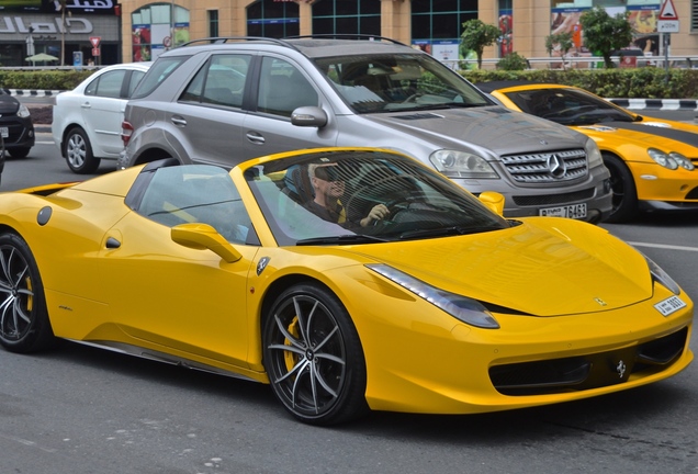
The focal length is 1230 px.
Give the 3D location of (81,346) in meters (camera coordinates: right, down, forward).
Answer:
(-1.55, 0.63, 7.13)

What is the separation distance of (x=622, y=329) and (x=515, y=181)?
413cm

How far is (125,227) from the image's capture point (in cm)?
626

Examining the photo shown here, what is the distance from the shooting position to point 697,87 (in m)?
29.6

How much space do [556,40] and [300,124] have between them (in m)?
40.7

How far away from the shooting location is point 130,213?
6332 millimetres

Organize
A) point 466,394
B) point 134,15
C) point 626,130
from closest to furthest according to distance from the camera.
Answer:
point 466,394
point 626,130
point 134,15

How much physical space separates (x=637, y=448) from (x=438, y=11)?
52157 mm

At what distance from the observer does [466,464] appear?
467 cm

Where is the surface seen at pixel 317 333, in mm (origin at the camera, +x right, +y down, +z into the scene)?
(-133, 410, 5238)

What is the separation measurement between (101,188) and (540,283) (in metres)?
2.65

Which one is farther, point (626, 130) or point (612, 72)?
point (612, 72)

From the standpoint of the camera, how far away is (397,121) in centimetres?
942

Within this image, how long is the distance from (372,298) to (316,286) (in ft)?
1.09

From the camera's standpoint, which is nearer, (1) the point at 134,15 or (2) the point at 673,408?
(2) the point at 673,408

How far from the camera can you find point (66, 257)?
6508mm

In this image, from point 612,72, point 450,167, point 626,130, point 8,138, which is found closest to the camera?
point 450,167

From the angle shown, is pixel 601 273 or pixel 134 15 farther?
pixel 134 15

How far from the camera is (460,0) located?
5469 centimetres

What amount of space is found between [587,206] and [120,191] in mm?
4189

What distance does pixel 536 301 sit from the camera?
5.05 metres

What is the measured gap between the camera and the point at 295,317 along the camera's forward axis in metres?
5.34

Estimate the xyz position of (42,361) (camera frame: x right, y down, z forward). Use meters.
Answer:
(-1.68, 0.68, 6.73)
